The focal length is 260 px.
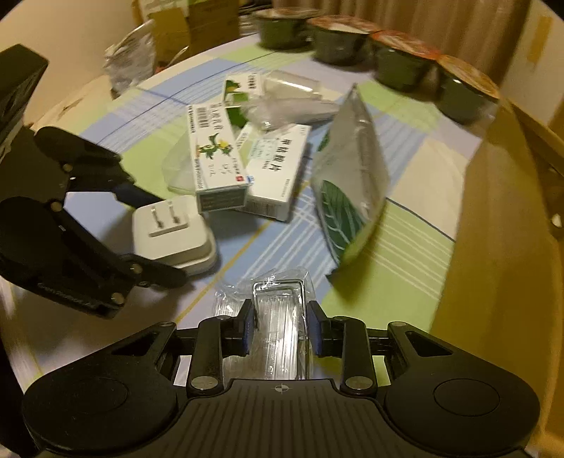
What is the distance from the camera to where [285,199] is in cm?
21.1

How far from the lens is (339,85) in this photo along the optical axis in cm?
38.1

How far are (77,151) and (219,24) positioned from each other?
1.258 meters

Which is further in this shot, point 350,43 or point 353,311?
point 350,43

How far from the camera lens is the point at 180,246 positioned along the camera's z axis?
0.572 feet

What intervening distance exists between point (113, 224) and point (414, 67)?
49.3cm

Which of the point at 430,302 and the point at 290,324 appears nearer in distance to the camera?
the point at 290,324

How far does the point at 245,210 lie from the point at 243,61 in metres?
0.391

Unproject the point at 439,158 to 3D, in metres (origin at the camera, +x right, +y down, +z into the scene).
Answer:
(0.212, -0.114, 0.295)

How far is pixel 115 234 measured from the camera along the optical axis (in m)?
0.217

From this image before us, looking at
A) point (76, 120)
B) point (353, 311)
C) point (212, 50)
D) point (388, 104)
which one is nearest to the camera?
point (353, 311)

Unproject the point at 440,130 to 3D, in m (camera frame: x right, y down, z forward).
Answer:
(0.252, -0.179, 0.334)

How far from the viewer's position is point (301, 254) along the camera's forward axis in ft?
0.702

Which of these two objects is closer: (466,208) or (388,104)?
(466,208)

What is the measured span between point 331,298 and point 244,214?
0.104 m

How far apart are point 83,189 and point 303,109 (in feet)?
0.804

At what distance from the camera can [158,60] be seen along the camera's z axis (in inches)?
36.74

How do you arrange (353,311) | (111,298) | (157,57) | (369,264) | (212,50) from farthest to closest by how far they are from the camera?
1. (157,57)
2. (212,50)
3. (369,264)
4. (353,311)
5. (111,298)

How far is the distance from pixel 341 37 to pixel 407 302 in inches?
17.77

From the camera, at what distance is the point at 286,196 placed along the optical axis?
0.213m

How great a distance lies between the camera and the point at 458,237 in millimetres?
220

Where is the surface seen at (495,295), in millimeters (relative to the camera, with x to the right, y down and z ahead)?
(116, 28, 106)

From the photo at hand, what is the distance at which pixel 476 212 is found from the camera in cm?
19.1
